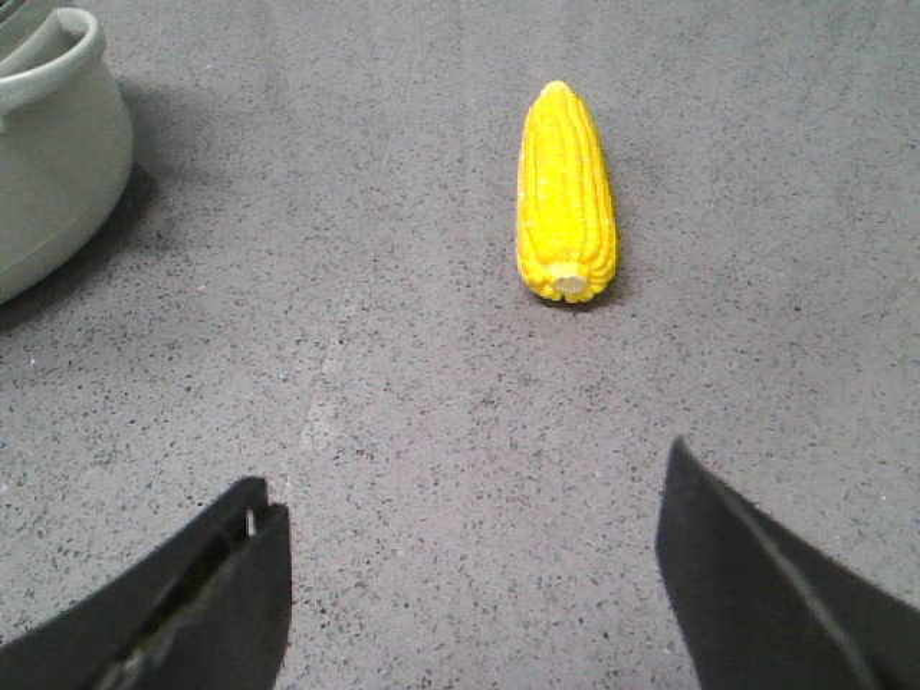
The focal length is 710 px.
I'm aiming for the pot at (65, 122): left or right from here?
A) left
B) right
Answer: A) left
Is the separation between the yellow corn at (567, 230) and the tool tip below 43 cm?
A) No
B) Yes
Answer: B) Yes
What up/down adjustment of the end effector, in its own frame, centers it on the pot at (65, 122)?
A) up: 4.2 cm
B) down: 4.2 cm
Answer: A) up: 4.2 cm
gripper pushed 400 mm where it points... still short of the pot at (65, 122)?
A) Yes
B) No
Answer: B) No
